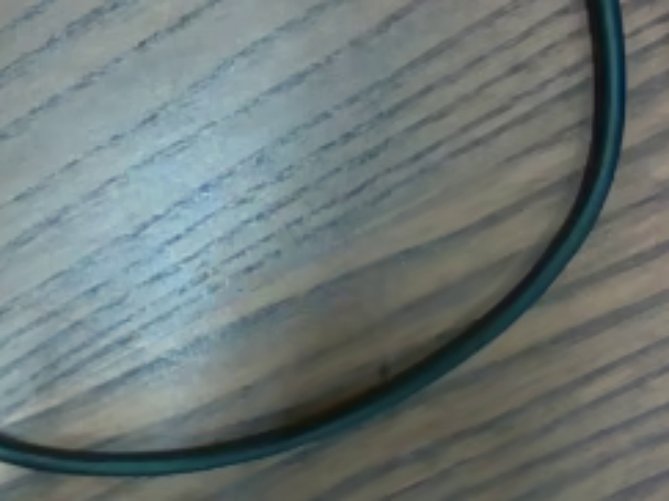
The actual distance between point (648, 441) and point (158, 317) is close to 97 mm.
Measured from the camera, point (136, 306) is 172 mm away.
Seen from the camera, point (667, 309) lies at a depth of 179 mm.
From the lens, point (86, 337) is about 171 mm away.
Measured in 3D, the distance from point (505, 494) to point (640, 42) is 90 mm.
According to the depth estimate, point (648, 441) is 178 mm from the camera.
